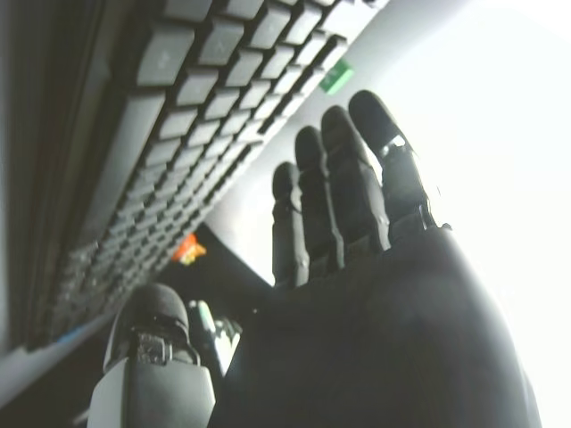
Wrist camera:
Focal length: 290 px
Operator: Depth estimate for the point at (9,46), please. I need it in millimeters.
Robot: 74 mm
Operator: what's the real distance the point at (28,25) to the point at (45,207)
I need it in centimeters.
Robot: 8.4 cm
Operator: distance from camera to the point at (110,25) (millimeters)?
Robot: 77 mm
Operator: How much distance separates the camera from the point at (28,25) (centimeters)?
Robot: 7.3 cm
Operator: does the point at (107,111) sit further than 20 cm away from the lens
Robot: no
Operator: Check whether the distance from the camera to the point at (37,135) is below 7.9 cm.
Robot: no
